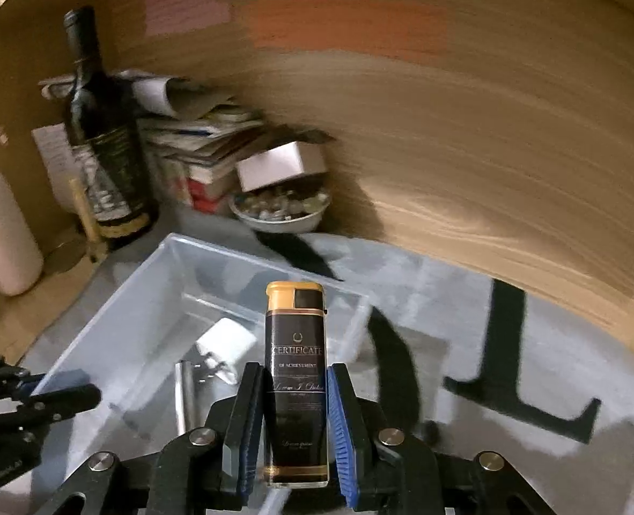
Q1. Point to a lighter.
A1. (295, 383)

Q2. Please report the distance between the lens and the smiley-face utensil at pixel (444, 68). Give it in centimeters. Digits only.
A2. Not found

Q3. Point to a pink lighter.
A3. No pink lighter visible

